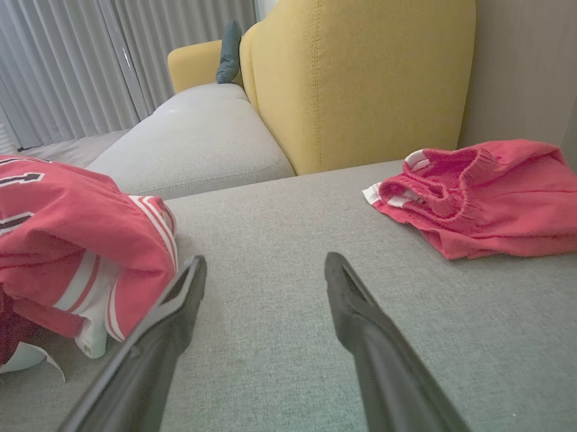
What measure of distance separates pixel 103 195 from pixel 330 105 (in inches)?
17.49

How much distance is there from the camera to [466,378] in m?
0.163

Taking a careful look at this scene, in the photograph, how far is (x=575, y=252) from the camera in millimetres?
241

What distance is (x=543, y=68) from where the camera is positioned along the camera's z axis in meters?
0.461

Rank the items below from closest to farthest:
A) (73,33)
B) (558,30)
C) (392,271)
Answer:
(392,271), (558,30), (73,33)

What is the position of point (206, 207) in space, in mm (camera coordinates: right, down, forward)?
(-105, -10, 374)

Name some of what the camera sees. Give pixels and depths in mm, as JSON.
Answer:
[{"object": "garment", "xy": [33, 240], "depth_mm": 144}, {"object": "yellow armchair", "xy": [357, 78], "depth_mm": 522}, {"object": "cushion", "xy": [229, 54], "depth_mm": 2221}]

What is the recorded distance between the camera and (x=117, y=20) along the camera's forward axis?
119.81 inches

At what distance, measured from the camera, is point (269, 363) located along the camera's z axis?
175mm

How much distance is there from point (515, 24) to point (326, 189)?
0.411 meters

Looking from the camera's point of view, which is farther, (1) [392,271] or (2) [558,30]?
(2) [558,30]

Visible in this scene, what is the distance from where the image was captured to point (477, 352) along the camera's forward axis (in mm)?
175

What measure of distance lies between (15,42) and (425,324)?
4447mm

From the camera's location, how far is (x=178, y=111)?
4.286 ft

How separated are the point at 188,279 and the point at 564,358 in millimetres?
213

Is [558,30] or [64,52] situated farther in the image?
[64,52]

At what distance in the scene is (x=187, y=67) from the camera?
2.571 meters

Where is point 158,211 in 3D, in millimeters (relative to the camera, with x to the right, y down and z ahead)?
(-103, -4, 226)
